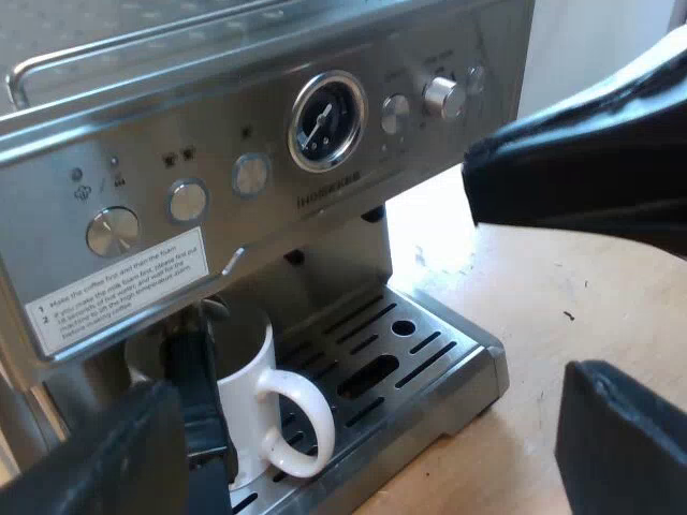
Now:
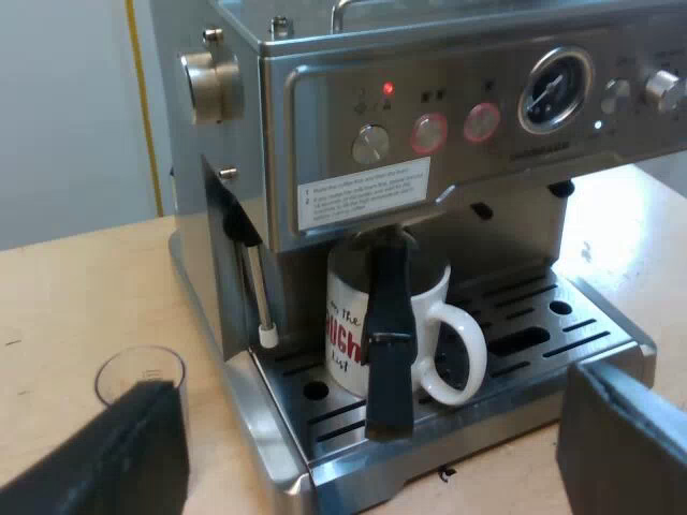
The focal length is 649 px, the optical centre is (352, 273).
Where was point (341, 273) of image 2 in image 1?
[142, 366]
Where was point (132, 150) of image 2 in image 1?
out of view
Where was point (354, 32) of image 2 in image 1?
[47, 104]
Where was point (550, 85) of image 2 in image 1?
[320, 116]
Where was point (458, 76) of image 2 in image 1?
[205, 129]
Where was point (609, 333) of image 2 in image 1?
[455, 343]
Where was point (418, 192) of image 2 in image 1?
[197, 269]
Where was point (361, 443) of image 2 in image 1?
out of view
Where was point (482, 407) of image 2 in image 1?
[344, 464]
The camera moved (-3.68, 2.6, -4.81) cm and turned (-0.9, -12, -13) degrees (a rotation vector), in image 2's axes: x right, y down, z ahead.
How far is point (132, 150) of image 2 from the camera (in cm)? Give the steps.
In image 1: out of view, so can't triangulate
Depth: about 114.9 cm
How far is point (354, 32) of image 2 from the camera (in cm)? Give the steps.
In image 1: (47, 104)
Lens distortion: small
Without the rotation = (47, 104) rotated by (0.9, 12, 13) degrees = (241, 59)
Shift in x = 241 - 354 = -113 px
Pixels from centre = 241 - 352 = -111 px
Depth = (focal length * move right - pixels from centre * move ahead) / shift = (649 * (-3.68) - (-111) * (-4.81)) / (-113) = (-2388.32 - 533.91) / (-113) = -2922.23 / (-113) = 25.9 cm
